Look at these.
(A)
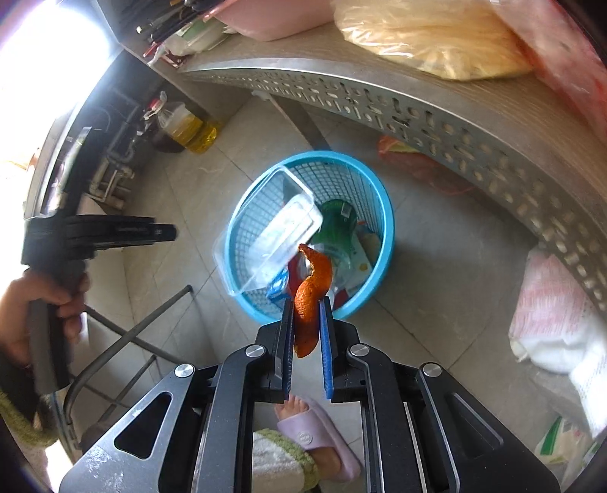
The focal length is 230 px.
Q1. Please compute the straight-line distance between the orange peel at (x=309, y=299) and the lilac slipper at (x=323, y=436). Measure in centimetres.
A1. Close to 41.9 cm.

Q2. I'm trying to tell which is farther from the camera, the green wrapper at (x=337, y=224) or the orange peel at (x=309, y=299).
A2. Probably the green wrapper.

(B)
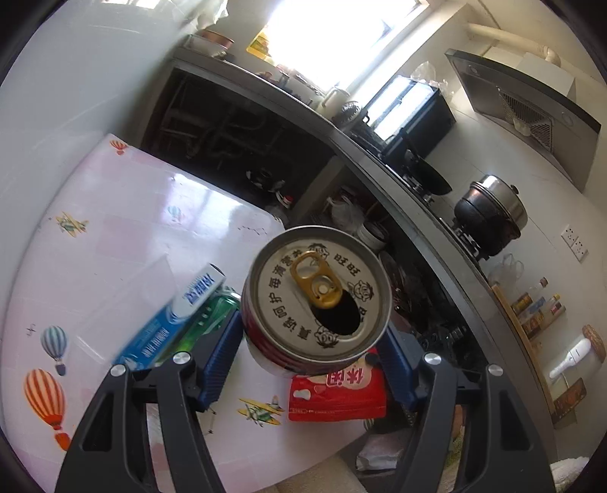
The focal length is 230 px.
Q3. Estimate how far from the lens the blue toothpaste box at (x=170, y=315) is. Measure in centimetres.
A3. Approximately 23.8 cm.

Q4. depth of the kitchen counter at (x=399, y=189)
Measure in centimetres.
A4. I'd say 77.4 cm.

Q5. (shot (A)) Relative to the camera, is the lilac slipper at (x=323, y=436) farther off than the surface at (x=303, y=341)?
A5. Yes

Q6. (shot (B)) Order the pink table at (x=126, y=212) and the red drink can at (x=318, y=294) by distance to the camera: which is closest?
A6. Going with the red drink can.

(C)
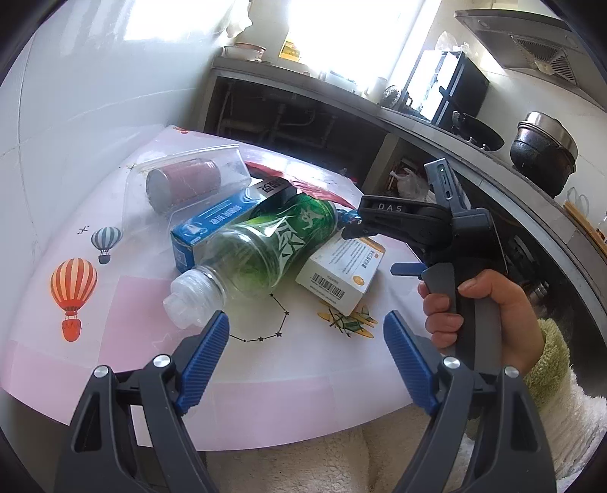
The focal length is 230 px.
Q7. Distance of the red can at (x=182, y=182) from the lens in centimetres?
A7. That's 22.5 cm.

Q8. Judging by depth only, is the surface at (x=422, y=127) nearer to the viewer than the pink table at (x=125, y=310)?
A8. No

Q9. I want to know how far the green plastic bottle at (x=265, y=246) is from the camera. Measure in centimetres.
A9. Roughly 18.2 cm.

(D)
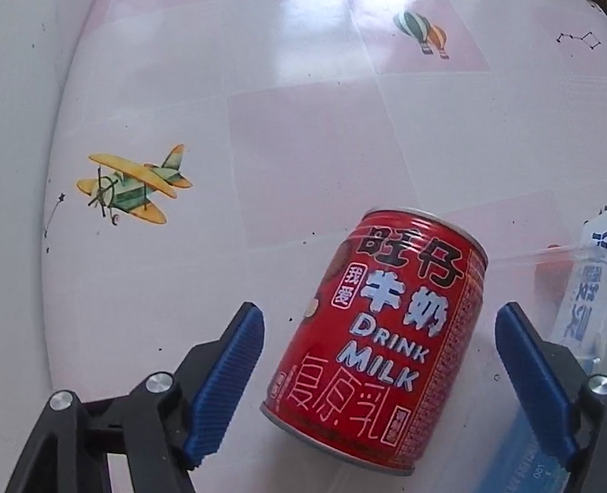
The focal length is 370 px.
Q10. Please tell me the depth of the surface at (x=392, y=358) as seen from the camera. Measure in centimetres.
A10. About 11.0 cm from the camera.

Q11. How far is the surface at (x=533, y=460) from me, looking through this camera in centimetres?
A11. Approximately 11.6 cm.

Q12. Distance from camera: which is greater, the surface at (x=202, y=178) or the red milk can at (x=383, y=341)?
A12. The surface at (x=202, y=178) is deeper.

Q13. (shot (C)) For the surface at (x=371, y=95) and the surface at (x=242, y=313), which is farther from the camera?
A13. It's the surface at (x=371, y=95).

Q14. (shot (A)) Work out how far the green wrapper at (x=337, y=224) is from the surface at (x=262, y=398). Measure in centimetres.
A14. Somewhere around 30.1 cm.

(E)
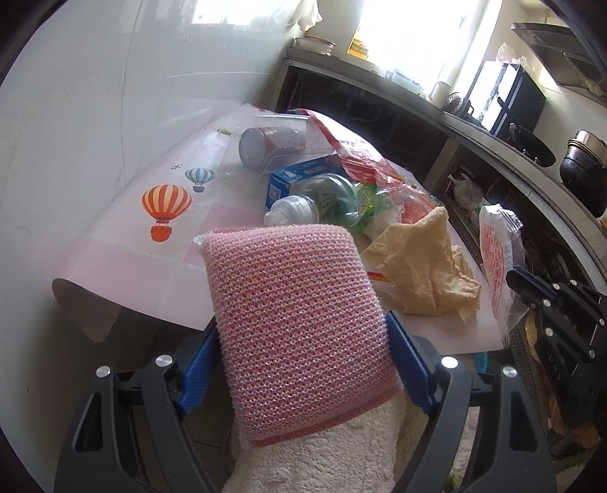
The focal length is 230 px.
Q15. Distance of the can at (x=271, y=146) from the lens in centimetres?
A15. I'd estimate 28.5 cm.

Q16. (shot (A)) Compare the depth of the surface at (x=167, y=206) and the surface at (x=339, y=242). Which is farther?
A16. The surface at (x=167, y=206), I'd say.

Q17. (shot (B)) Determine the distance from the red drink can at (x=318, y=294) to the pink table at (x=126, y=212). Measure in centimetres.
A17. Estimated: 42.7 cm.

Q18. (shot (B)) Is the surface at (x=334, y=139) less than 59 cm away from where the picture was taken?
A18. No

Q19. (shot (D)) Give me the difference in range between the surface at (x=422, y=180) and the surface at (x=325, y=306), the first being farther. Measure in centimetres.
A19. The surface at (x=422, y=180) sits 7.3 cm further back.

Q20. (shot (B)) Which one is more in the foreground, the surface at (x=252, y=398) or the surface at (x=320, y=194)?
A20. That would be the surface at (x=252, y=398).

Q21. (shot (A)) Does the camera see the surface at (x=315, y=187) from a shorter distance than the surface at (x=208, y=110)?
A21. Yes

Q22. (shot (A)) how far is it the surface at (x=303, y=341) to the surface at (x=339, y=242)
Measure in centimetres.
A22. 22.7 cm

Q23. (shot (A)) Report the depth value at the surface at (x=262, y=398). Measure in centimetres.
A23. Maybe 6.0 cm.

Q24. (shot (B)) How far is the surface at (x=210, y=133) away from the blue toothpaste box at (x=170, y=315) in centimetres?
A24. I get 142.0 cm.

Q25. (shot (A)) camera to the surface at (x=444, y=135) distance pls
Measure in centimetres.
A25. Close to 11.4 cm.

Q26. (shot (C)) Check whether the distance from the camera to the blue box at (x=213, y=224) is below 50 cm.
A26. Yes

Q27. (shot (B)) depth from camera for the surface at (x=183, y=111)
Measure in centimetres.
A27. Looks like 115.1 cm.

